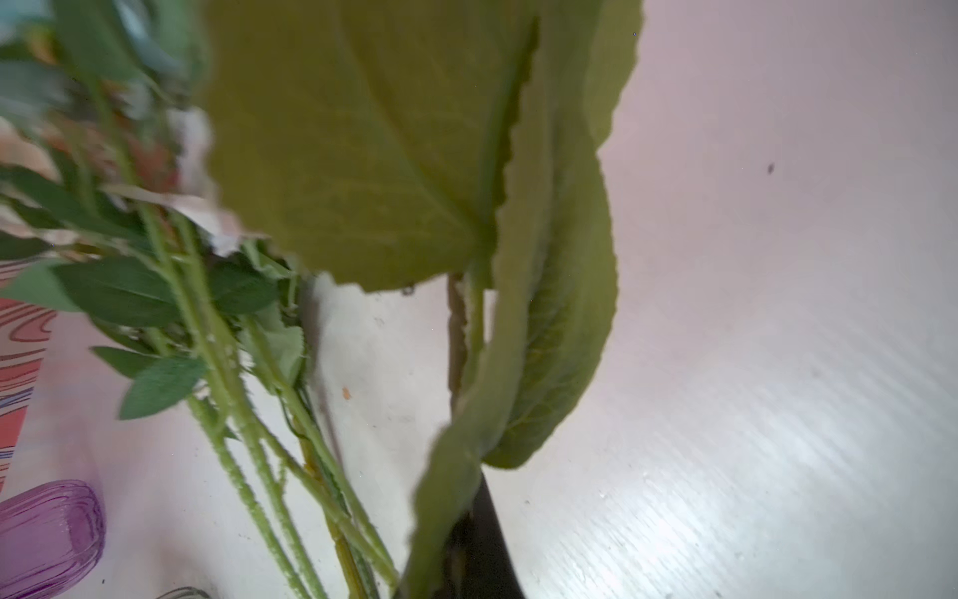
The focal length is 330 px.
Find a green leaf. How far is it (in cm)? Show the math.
Location: (167, 379)
Edges: (146, 368), (171, 406)
Size in the image = sqrt((171 - 146)^2 + (406 - 368)^2) = 45 px
Real size: about 1.8 cm
Depth = focal length * real size / size in the image = 330 * 1.8 / 45 = 13.2 cm
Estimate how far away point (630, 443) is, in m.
0.143
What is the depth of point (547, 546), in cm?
15.8
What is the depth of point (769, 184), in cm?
12.1
